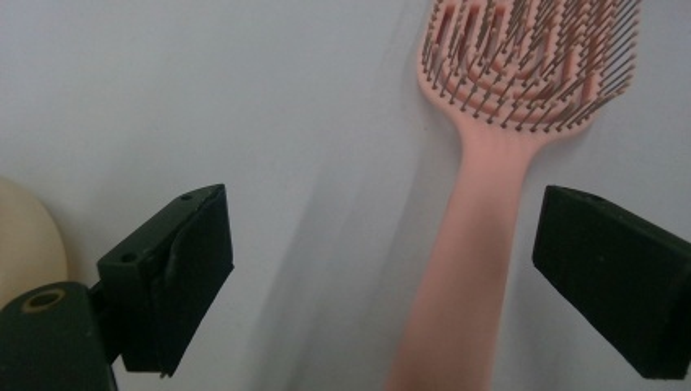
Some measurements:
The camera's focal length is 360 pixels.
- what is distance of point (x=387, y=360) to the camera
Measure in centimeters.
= 12.4
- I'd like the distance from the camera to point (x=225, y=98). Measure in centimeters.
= 15.7
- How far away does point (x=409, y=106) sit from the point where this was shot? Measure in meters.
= 0.147
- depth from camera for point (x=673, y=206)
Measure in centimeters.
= 12.8
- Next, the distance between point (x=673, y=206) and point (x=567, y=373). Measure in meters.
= 0.073
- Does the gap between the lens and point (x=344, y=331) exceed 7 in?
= Nope
